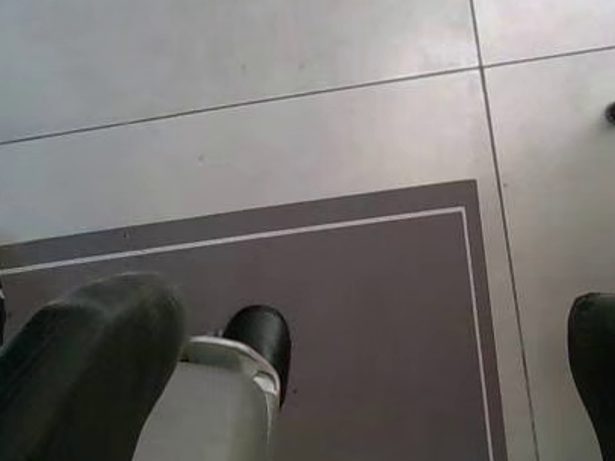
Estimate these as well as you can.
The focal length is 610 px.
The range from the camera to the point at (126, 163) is 64.5 cm.
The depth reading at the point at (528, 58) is 64.9 cm.
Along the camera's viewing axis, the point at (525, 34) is 64.9 cm out.
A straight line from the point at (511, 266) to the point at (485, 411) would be 16.1 cm long.
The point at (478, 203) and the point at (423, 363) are 18.2 cm apart.
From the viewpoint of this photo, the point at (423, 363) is 65.8 cm away.
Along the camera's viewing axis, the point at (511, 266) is 65.7 cm out.
